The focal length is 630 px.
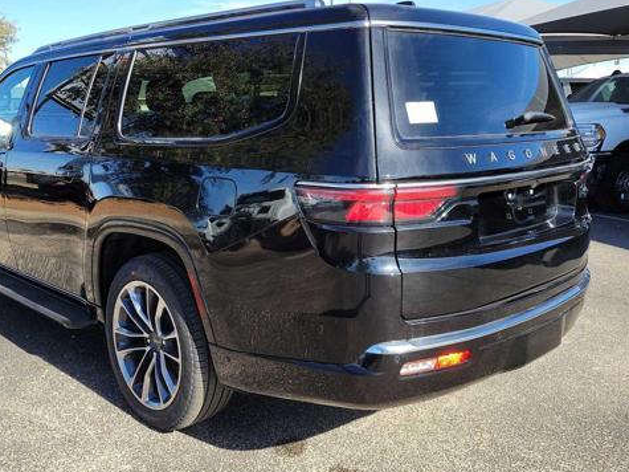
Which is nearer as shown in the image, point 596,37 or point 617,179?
point 617,179

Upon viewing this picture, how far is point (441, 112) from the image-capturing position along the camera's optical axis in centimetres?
250

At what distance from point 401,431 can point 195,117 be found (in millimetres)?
1817

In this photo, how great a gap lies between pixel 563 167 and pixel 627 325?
7.44ft

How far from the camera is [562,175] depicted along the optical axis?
9.65 ft

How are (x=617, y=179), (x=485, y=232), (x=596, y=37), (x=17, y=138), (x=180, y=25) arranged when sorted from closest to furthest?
(x=485, y=232) → (x=180, y=25) → (x=17, y=138) → (x=617, y=179) → (x=596, y=37)

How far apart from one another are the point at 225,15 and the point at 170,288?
1.27 metres

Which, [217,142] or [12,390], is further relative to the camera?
[12,390]

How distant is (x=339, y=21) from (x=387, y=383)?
1.36m

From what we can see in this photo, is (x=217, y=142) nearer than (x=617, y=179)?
Yes

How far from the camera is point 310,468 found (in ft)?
9.30

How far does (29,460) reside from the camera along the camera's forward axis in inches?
111

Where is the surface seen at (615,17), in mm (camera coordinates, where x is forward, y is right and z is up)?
(17010, 7927, 5772)

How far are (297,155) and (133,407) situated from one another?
1.68 meters

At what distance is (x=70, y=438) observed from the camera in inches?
118

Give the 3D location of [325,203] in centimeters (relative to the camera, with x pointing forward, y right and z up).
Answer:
(224, 4, 12)

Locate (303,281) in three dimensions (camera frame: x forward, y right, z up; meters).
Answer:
(2.32, -0.04, -0.17)

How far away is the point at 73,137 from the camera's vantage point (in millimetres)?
3395

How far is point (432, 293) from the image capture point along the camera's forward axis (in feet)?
7.67

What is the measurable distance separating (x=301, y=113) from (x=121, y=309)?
1.50 m

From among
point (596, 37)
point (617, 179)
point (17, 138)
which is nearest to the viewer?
point (17, 138)

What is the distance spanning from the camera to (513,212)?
2649 millimetres

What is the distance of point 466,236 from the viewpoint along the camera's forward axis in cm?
243
